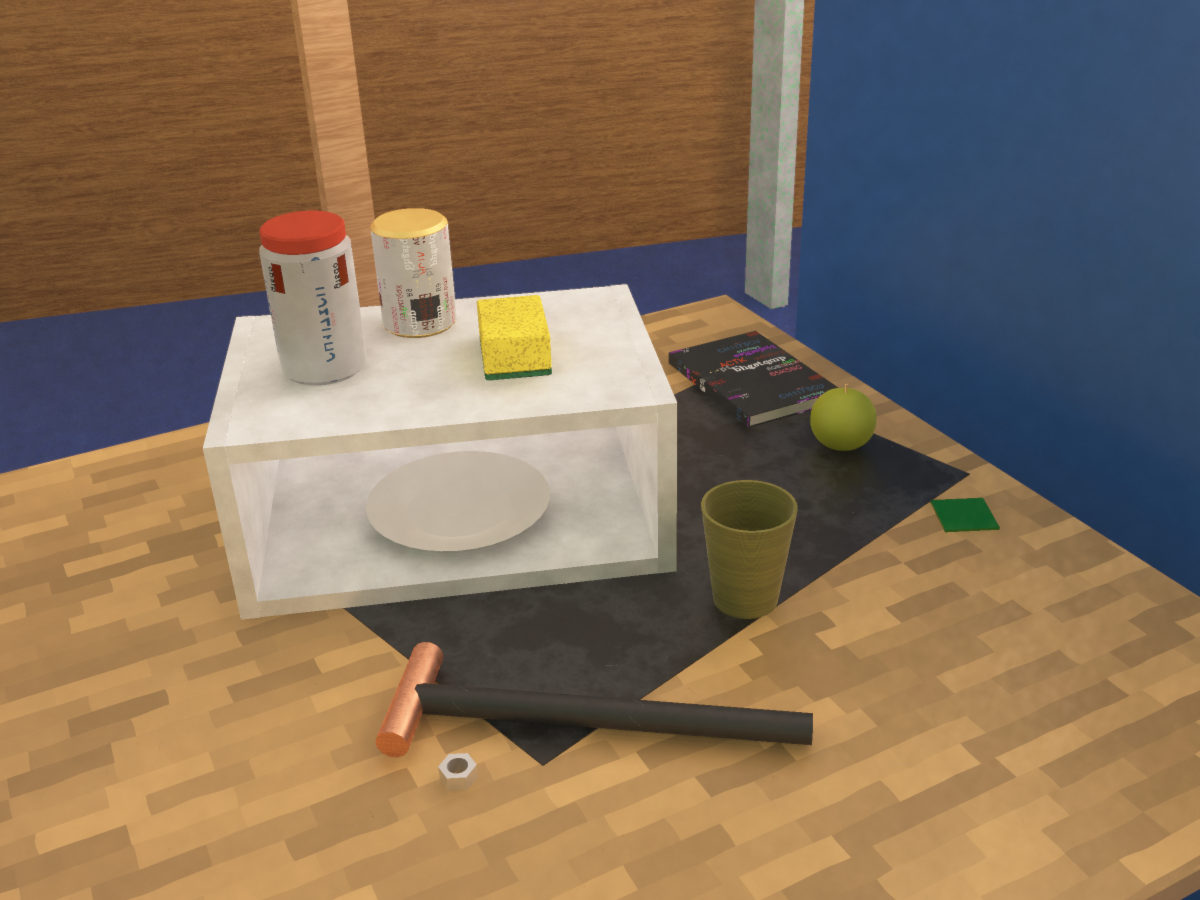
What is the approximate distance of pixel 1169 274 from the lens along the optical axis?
4.028 feet

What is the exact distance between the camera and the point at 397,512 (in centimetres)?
123.6

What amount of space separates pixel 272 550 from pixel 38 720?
260mm

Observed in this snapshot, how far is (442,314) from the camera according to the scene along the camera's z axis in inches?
47.83

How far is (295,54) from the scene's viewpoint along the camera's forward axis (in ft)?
12.510

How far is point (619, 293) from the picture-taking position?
4.260 feet

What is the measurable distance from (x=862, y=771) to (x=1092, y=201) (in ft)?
2.243

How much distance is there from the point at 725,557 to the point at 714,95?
11.142ft

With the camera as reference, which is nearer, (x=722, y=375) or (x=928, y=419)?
(x=722, y=375)

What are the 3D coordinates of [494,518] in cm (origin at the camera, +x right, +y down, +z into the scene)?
(-10.5, 6.8, 123.0)

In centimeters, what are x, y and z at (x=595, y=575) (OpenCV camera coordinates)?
(-0.4, 11.9, 117.1)

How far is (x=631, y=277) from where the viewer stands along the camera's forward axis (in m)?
4.169

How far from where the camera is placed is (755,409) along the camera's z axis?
142.1 centimetres

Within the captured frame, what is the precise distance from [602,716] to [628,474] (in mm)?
368

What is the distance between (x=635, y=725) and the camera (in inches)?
38.72

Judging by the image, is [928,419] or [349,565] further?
[928,419]

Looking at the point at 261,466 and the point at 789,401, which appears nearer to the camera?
the point at 261,466
